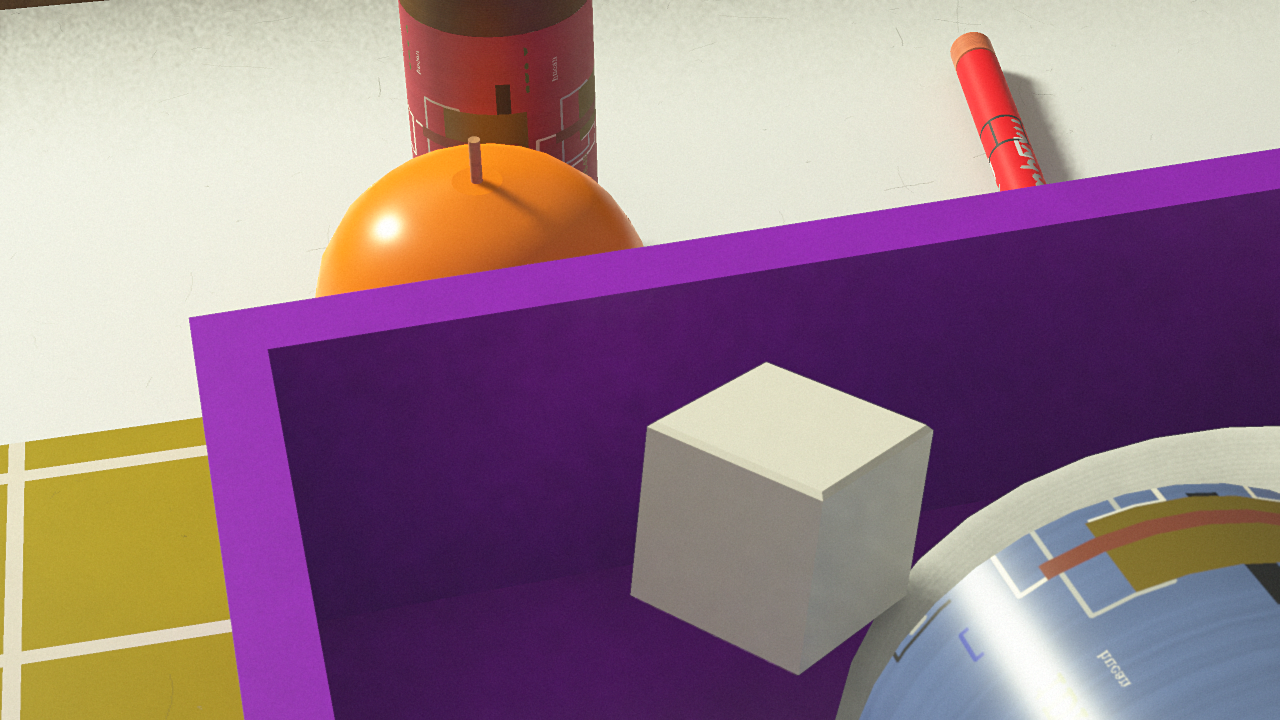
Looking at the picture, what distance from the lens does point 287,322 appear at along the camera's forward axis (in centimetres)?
40.8

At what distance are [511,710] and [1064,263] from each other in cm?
14.1

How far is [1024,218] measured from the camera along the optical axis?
0.43 m

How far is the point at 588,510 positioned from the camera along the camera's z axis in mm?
447

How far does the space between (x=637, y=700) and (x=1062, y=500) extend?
9.3 centimetres

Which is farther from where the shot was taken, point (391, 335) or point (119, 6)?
point (119, 6)

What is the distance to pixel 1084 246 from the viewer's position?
43.5 centimetres

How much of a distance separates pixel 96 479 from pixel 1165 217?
23.8 centimetres

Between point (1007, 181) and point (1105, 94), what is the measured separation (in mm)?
67

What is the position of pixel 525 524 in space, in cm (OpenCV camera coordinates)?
(-2.3, 3.4, 44.5)

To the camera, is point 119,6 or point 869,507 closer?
point 869,507

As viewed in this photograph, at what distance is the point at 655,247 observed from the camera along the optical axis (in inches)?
16.73

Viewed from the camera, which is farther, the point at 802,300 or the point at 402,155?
the point at 402,155

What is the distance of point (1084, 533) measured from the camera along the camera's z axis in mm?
283

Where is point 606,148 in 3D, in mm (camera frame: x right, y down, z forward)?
(-9, -57, 588)

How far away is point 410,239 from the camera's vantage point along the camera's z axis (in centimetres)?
44.7

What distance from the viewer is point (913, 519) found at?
0.38 meters

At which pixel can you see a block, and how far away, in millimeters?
[779, 514], 351 millimeters
